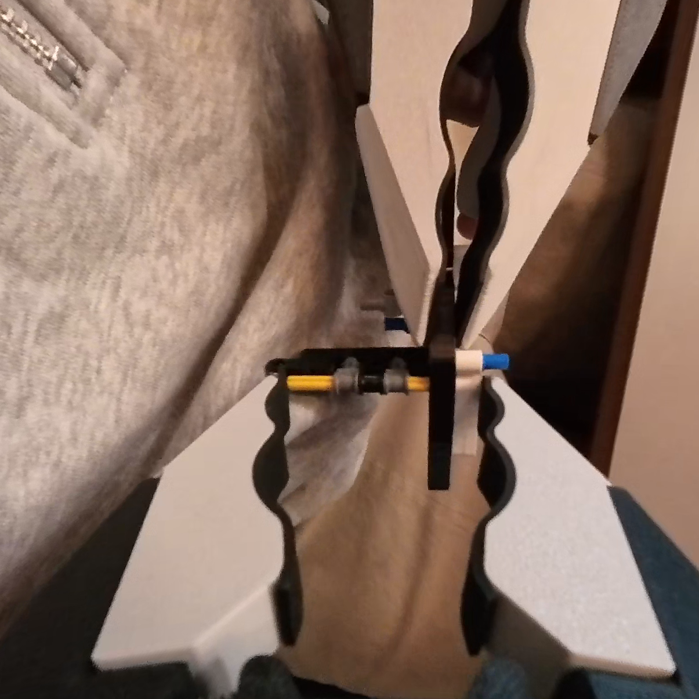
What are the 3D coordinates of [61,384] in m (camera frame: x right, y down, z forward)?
(-0.066, 0.010, 0.116)

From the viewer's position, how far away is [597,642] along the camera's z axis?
0.06 m

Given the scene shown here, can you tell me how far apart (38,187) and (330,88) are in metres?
0.12

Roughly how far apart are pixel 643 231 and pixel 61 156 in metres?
0.22

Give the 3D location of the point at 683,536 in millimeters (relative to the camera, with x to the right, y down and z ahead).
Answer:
(133, 74, 165)

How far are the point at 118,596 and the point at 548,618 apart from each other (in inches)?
2.45

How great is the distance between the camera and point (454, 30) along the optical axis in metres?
0.12

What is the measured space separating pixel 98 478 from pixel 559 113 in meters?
0.15

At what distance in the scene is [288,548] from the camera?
0.07 m

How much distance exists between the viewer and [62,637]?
6.2 centimetres

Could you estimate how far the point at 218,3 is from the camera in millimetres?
136

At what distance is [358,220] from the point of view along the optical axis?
0.652ft

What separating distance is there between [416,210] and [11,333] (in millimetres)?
98

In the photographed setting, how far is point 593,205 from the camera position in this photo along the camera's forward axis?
256 mm

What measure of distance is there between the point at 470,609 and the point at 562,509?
25 mm

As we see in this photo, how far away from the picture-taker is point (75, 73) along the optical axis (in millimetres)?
116

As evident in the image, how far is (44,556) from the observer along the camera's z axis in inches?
4.68

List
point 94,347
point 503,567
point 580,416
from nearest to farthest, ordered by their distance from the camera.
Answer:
point 503,567 → point 94,347 → point 580,416

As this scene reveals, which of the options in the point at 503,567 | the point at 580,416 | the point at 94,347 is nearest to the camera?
the point at 503,567

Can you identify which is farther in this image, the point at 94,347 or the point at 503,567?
the point at 94,347

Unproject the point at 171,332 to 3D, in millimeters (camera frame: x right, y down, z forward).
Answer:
(-48, -3, 136)
